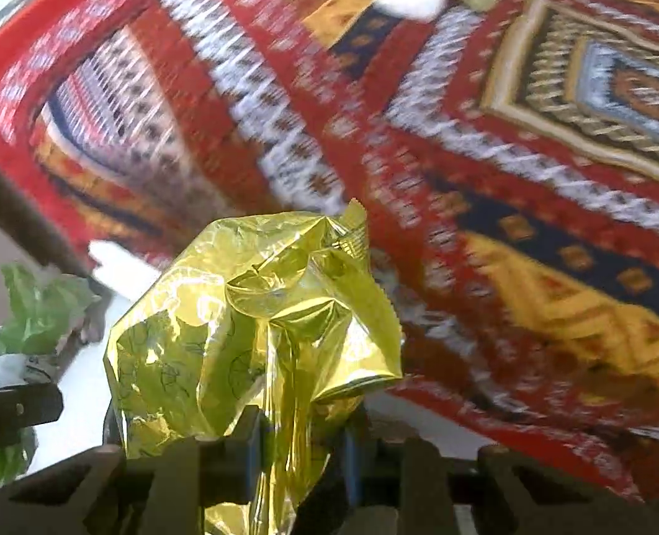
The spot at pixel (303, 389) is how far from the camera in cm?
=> Somewhere near 13 cm.
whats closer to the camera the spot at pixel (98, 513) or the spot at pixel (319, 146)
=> I'd say the spot at pixel (98, 513).
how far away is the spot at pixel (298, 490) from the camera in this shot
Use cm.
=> Looks like 12 cm.
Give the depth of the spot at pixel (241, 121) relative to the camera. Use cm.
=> Its depth is about 26 cm.
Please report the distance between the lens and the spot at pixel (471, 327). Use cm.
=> The spot at pixel (471, 327) sits about 24 cm away.
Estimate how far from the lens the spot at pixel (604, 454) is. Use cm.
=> Somewhere near 28 cm.
